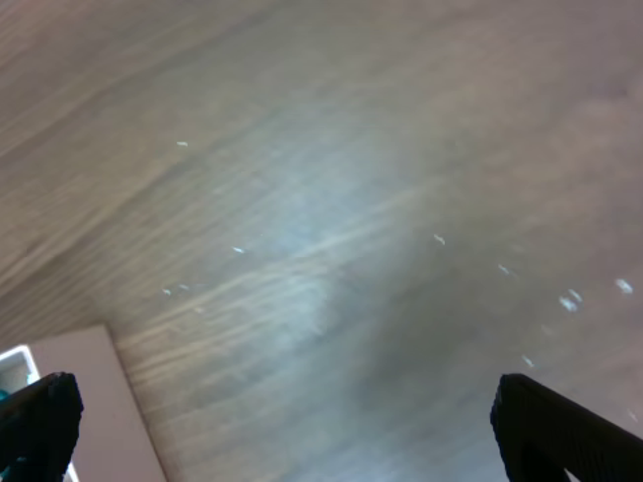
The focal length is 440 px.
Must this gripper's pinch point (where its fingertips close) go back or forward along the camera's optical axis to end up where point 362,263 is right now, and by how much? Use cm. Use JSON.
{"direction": "forward", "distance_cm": 27.8}

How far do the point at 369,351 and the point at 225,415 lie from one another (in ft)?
0.451

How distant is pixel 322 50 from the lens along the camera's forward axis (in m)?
0.382

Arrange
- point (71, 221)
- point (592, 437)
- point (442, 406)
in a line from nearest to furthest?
point (592, 437)
point (442, 406)
point (71, 221)

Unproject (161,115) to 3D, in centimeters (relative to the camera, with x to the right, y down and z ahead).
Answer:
(-14.9, -11.6, 38.9)

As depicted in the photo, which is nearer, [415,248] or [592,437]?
[592,437]

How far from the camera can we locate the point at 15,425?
0.070 metres

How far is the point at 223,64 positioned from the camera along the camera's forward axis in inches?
15.26

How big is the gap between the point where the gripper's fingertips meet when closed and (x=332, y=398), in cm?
29.2

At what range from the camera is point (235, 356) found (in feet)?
1.232

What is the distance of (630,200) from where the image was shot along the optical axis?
1.183 feet

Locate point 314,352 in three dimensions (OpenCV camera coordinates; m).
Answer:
(-0.007, 0.095, 0.371)

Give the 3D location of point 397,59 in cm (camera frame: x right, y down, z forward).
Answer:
(6.4, -15.5, 37.7)

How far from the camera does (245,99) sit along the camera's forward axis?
38.5 centimetres

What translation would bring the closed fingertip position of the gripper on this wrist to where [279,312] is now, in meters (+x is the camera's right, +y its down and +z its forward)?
(-0.028, 0.027, 0.280)

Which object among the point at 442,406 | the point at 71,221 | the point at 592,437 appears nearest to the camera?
the point at 592,437

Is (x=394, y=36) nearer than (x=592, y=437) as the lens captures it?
No

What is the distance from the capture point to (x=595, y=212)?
14.25 inches

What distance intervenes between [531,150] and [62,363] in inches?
15.85

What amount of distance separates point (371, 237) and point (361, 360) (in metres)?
0.104

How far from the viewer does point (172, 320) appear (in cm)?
38.1

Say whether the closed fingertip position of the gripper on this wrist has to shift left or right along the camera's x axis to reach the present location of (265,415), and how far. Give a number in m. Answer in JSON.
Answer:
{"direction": "left", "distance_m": 0.039}

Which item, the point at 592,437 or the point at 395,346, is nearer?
the point at 592,437

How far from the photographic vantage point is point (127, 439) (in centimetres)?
34.3

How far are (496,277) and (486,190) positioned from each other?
71mm

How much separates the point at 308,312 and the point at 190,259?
0.116 meters

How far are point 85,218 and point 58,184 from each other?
4.5 centimetres
